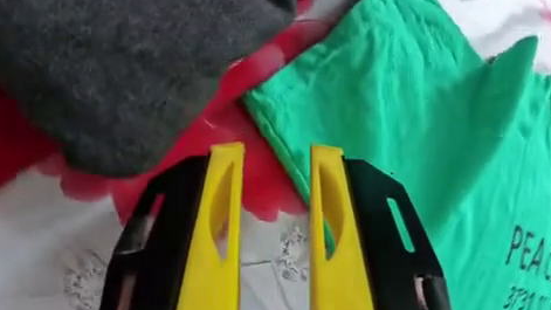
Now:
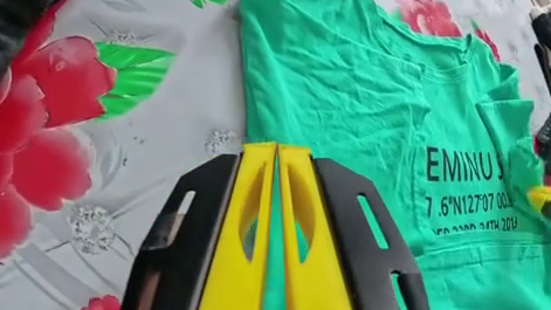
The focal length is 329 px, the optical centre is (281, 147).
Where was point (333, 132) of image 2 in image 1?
[511, 217]
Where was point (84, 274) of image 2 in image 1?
[273, 301]
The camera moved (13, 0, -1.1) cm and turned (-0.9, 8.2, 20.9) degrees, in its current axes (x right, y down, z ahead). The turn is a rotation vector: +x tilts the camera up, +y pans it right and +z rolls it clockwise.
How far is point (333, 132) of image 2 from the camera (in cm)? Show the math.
Same point in image 1: (511, 217)
Lens distortion: too large to triangulate
Depth by eye ≈ 28.7 cm
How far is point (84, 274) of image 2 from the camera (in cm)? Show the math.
Same point in image 1: (273, 301)
Lens distortion: too large to triangulate
Depth by eye ≈ 18.3 cm
